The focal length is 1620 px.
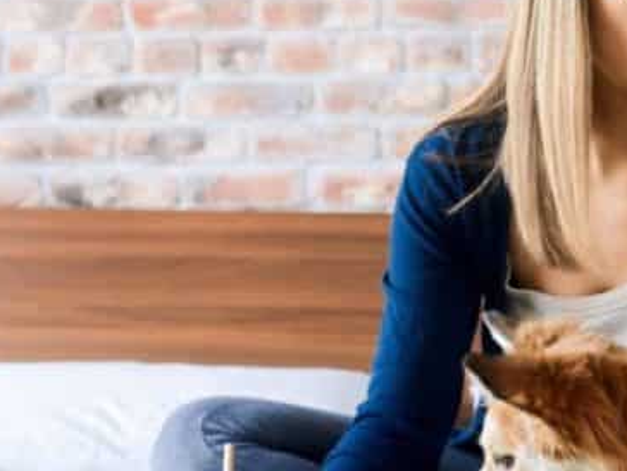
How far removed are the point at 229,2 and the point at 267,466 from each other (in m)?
1.64

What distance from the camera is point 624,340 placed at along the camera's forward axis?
1.80m

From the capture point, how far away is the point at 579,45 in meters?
1.76

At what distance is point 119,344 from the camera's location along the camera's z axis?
10.6 feet

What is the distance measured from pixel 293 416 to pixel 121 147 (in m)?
1.52

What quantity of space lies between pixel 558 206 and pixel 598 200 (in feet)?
0.31

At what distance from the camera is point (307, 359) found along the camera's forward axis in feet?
10.4

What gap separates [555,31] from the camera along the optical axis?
5.84 feet

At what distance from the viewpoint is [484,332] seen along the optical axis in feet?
6.57

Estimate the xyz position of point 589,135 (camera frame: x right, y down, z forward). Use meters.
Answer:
(0.31, -0.11, 1.81)

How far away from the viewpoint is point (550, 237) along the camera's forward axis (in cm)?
184

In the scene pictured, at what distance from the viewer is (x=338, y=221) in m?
3.24

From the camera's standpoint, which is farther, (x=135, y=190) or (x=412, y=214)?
(x=135, y=190)

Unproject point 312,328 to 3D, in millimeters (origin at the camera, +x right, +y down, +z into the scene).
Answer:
(0, 181, 3194)

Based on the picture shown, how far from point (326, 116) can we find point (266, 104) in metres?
0.13

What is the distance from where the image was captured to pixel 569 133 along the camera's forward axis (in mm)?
1785

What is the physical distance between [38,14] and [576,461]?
88.7 inches

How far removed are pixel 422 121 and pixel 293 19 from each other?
1.11 ft

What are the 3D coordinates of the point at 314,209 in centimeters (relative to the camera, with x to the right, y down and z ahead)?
(0, -5, 332)
